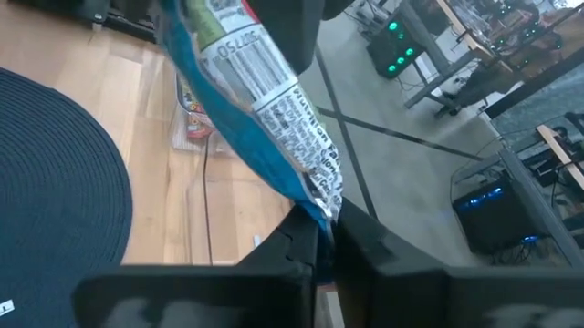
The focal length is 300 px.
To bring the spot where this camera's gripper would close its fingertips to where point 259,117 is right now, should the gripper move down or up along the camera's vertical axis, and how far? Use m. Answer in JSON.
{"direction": "up", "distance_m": 0.030}

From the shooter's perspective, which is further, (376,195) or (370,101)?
(370,101)

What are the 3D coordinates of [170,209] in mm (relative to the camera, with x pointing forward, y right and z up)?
(374, -154, -58)

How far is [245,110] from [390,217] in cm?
220.8

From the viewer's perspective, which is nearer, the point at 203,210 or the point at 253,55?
the point at 253,55

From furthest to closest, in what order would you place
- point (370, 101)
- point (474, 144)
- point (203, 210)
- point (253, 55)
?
point (474, 144) > point (370, 101) > point (203, 210) > point (253, 55)

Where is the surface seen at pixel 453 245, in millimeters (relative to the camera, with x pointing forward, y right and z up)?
(2391, 1326, -674)

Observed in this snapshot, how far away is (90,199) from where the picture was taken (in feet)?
1.076

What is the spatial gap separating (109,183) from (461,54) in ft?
12.507

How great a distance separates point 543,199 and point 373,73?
1.998 m

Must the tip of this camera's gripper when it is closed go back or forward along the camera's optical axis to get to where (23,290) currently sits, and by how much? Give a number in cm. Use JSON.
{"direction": "forward", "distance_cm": 15.2}

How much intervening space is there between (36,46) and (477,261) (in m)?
3.013

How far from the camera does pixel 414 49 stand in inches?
132.72

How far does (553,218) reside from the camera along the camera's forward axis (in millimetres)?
2284

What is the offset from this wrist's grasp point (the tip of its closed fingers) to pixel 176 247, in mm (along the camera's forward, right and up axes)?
(245, -149, -83)

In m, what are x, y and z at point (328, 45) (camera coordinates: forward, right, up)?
(3.078, 0.386, 1.243)

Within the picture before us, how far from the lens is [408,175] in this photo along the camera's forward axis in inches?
101.77

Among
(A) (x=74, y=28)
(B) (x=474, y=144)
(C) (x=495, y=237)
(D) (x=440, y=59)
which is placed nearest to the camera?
(A) (x=74, y=28)

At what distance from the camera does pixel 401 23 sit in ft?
11.244

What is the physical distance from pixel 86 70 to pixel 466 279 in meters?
0.507

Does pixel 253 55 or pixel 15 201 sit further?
pixel 15 201

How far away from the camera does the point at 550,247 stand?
94.94 inches

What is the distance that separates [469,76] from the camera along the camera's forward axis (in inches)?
140.66

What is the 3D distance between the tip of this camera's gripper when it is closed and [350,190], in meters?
1.965

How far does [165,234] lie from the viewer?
35.5cm

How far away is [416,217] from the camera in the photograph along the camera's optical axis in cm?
231.6

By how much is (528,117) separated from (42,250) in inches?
191.24
